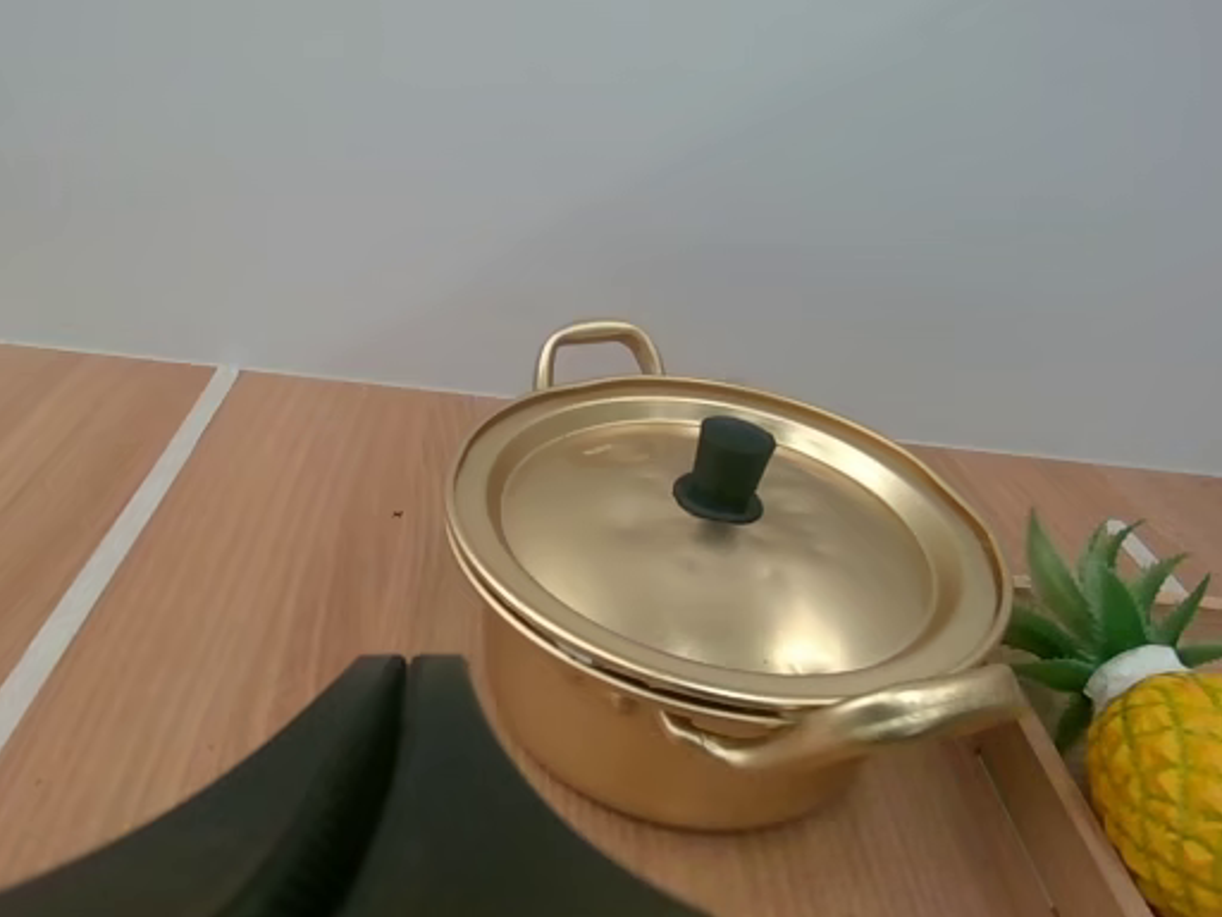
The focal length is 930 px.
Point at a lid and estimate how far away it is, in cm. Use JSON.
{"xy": [721, 543], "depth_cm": 26.8}
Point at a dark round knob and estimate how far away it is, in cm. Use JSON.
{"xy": [731, 459], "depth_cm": 26.9}
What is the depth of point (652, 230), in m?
0.445
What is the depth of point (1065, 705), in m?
0.290
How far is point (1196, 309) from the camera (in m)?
0.454
